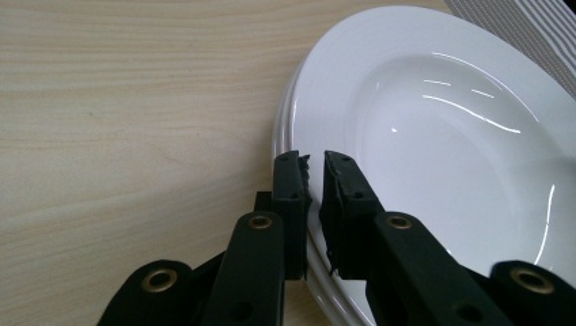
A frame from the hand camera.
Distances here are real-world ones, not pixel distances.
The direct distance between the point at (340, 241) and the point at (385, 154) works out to 10.8 cm.
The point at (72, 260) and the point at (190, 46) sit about 13.3 cm from each other.
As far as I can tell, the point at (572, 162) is 18.5 cm from the camera.
